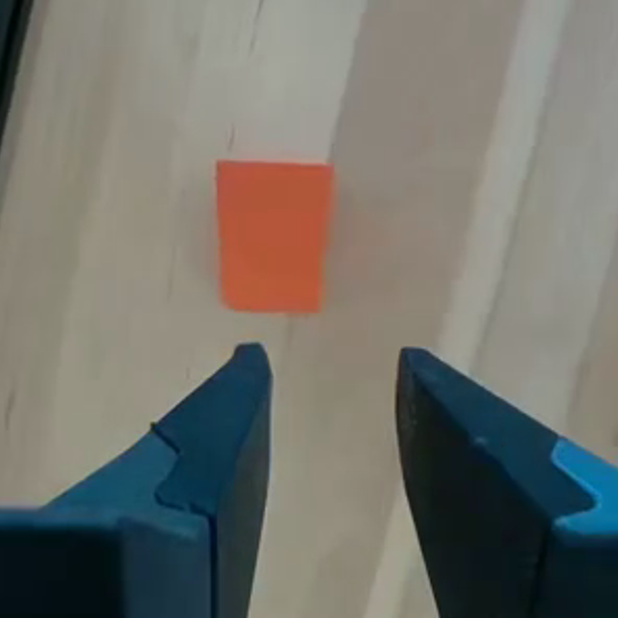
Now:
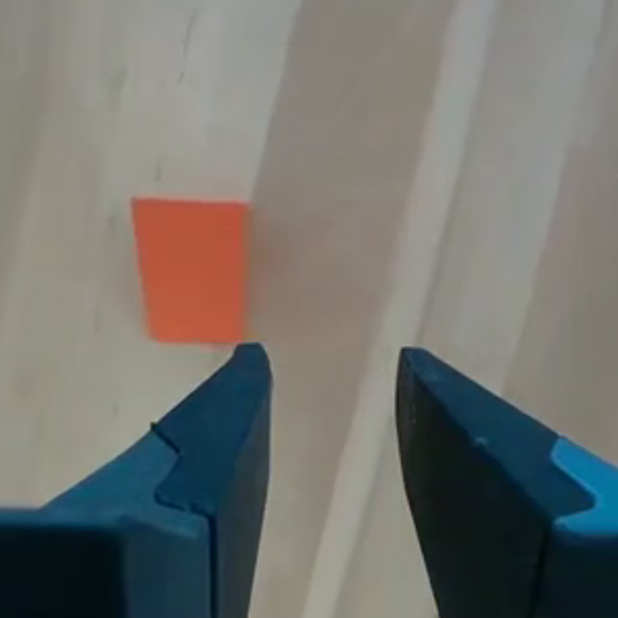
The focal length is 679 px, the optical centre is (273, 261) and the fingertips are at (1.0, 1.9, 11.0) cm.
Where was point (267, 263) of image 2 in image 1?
[344, 232]
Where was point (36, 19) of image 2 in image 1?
out of view
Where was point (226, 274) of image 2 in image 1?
[306, 240]
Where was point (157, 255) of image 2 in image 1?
[237, 220]
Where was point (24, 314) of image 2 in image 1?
[99, 281]
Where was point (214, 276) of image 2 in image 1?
[294, 242]
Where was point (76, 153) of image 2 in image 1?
[151, 119]
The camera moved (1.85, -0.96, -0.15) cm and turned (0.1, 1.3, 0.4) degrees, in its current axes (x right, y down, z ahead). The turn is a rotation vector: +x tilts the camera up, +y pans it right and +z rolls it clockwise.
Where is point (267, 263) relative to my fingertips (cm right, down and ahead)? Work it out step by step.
In image 1: (344, 232)
Lens distortion: small
Corrected for the turn = (344, 232) rotated by (-0.1, -1.3, -0.4) degrees = (328, 233)
Parallax in x = 328 − 267 = 61 px
Pixels from centre = 328 − 273 = 55 px
Depth = (focal length × move right − pixels from centre × move ahead) / parallax = (679 × 1.85 − 55 × (-0.15)) / 61 = (1256.15 − (-8.25)) / 61 = 1264.4 / 61 = 20.7 cm
Right of the camera = (x − centre x) × depth / focal length = (267 − 273) × 20.7 / 679 = -0.2 cm
Down from the camera = (y − centre y) × depth / focal length = (263 − 261) × 20.7 / 679 = 0.1 cm
From the fingertips = (right, down, depth) − fingertips = (-0.2, 0.1, 20.7) − (1.0, 1.9, 11.0) = (-1.2, -1.8, 9.7) cm
Would closing now pinch that exact spot? no
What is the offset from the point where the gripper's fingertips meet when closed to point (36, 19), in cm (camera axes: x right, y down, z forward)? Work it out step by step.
In image 1: out of view, so can't triangulate
Depth ≈ 21.5 cm
Right of the camera = (x − centre x) × depth / focal length = (36 − 273) × 21.5 / 679 = -7.5 cm
Down from the camera = (y − centre y) × depth / focal length = (19 − 261) × 21.5 / 679 = -7.7 cm
From the fingertips = (right, down, depth) − fingertips = (-7.5, -7.7, 21.5) − (1.0, 1.9, 11.0) = (-8.5, -9.6, 10.5) cm
Would closing now pinch that exact spot? no
